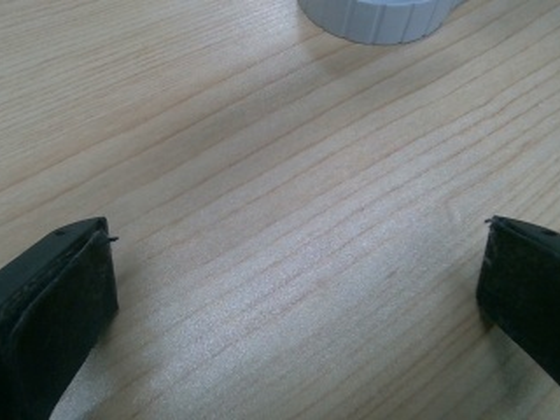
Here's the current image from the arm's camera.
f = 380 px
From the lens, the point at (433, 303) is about 0.10 meters away.
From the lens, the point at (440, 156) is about 0.12 meters away.
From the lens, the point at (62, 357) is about 0.07 meters away.
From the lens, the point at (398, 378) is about 0.09 meters away.
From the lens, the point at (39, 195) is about 0.11 meters away.
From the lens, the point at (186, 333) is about 0.09 meters away.
